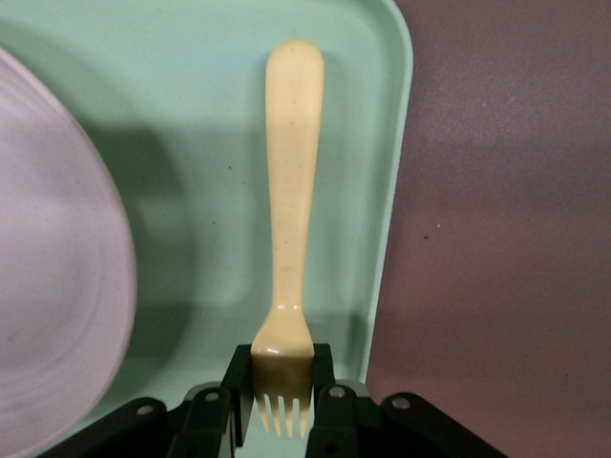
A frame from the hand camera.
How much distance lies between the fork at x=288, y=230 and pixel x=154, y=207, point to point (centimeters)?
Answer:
6.6 centimeters
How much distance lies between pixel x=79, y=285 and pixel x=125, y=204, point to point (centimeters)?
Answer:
4.6 centimeters
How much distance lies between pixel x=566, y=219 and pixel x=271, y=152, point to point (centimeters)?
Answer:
13.5 centimeters
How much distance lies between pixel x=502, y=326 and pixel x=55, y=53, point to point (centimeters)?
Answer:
22.9 centimeters
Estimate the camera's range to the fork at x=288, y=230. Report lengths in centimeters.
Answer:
13.8 centimeters
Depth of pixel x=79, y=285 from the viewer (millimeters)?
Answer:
170 millimeters
